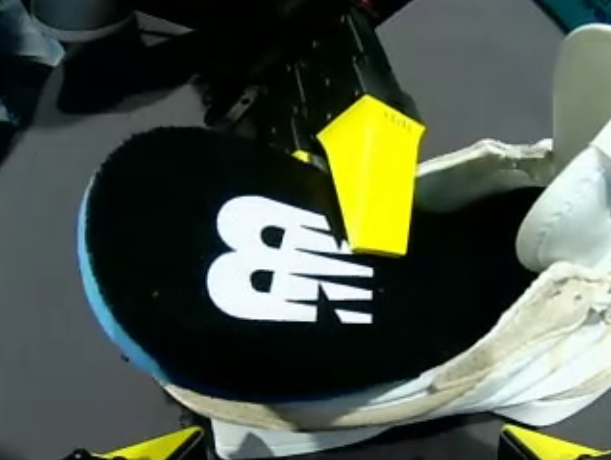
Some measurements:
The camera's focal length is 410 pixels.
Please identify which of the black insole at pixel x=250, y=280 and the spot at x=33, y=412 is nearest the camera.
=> The black insole at pixel x=250, y=280.
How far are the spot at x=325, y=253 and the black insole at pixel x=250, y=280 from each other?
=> Approximately 0.9 in.
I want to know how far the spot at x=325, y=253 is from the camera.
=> Approximately 3.8 in.
